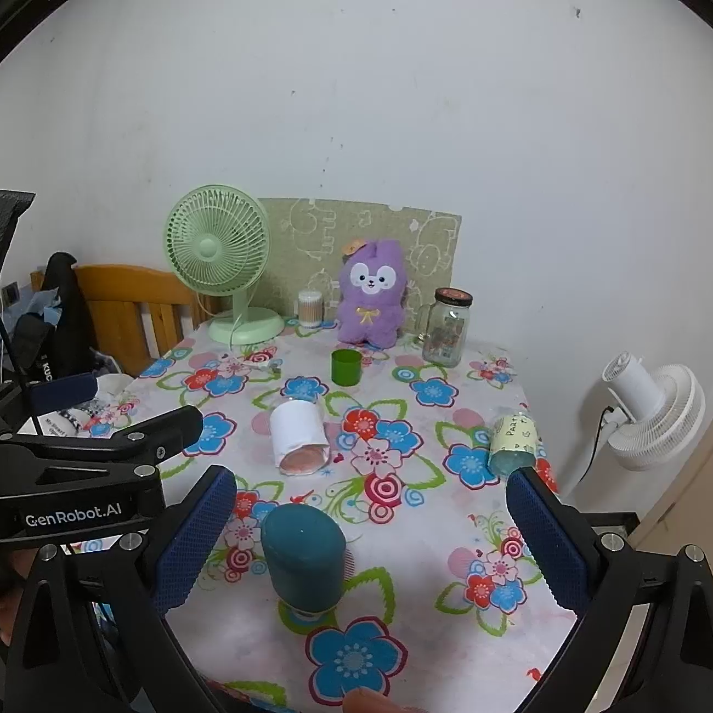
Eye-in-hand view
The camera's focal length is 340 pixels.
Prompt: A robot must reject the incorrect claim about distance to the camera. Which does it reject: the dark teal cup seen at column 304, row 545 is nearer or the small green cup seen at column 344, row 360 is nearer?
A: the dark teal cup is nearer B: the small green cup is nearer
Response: B

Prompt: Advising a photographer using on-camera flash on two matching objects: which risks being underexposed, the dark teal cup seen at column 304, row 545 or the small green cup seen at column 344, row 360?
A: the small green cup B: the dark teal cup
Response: A

